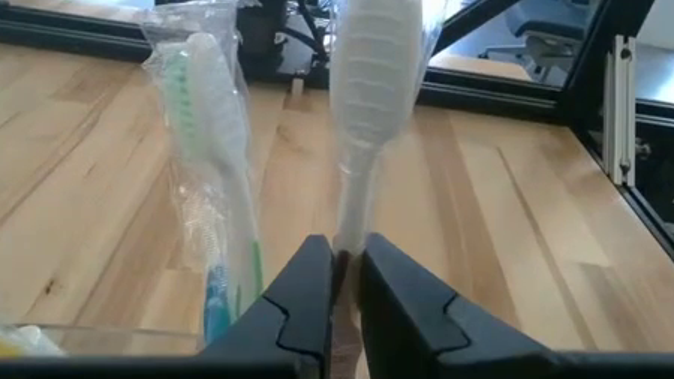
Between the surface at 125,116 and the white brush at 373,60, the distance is 417 millimeters.
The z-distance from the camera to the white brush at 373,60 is 72 millimeters.
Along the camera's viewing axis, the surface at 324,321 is 68 millimeters out.
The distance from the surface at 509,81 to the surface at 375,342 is 566 millimeters.
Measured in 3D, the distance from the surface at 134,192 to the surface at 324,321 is 318 millimeters.
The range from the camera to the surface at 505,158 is 480 millimeters.
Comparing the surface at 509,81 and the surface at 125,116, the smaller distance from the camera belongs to the surface at 125,116.
